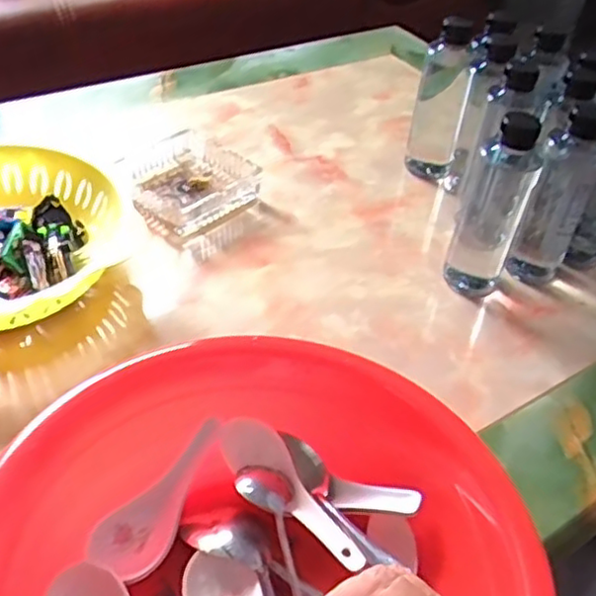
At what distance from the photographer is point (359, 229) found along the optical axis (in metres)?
0.71

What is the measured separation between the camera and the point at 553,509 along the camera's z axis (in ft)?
1.61

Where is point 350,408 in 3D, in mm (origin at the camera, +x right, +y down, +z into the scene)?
(35, 74, 456)

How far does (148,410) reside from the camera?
44.9 centimetres

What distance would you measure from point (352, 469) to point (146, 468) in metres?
0.14

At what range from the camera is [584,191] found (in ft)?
2.12

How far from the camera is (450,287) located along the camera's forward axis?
66.6 cm

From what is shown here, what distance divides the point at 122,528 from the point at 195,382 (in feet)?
0.35

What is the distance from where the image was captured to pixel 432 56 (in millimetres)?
728

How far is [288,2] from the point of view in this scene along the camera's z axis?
5.264 feet

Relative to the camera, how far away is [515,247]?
675mm

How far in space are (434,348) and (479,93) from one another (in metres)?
0.30

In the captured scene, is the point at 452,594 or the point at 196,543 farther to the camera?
the point at 196,543

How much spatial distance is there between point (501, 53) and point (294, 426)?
42.6cm

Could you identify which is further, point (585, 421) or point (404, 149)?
point (404, 149)

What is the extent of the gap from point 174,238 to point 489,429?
350mm

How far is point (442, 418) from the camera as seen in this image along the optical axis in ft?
1.42

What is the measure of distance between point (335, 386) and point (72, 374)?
0.875ft

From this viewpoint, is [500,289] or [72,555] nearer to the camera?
[72,555]

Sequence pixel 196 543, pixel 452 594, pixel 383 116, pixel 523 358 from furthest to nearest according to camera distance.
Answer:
pixel 383 116 → pixel 523 358 → pixel 196 543 → pixel 452 594

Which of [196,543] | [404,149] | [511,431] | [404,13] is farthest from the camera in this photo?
[404,13]

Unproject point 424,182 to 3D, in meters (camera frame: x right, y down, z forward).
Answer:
(0.148, -0.135, 0.795)

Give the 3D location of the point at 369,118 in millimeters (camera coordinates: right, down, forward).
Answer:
(95, -239, 906)
